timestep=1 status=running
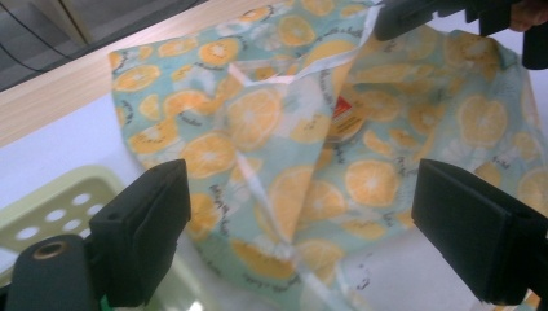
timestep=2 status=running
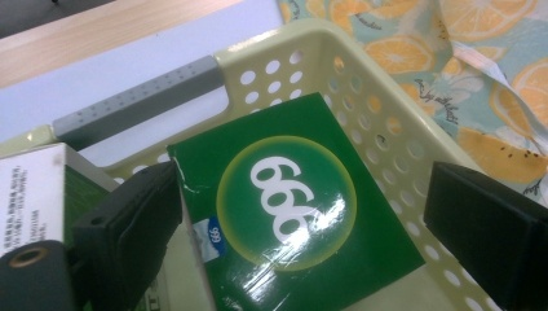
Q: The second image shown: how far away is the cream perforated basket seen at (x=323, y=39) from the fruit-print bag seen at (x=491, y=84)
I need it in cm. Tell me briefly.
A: Just about 9.6 cm.
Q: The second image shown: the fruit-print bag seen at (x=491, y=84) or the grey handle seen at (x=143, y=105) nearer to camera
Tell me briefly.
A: Going with the grey handle.
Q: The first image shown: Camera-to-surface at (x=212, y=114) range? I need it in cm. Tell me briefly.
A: It's about 28.6 cm away.
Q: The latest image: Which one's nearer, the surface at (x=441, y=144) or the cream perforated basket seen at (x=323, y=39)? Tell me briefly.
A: The surface at (x=441, y=144) is the nearer one.
